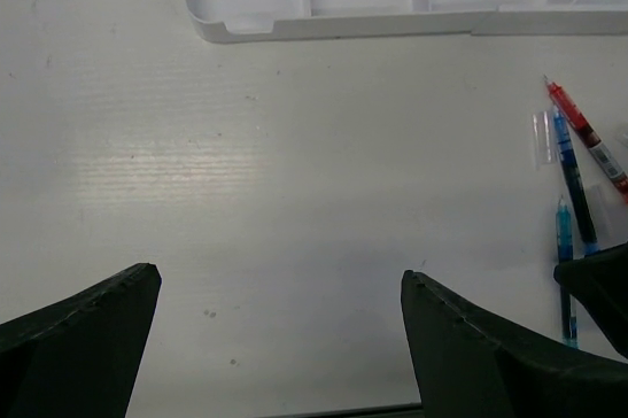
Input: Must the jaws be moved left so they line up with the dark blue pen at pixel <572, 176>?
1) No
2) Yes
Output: 1) No
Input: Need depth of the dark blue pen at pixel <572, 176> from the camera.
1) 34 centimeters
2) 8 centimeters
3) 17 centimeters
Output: 1) 34 centimeters
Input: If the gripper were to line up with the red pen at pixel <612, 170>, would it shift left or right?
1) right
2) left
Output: 1) right
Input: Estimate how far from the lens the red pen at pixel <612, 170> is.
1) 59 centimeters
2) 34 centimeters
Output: 2) 34 centimeters
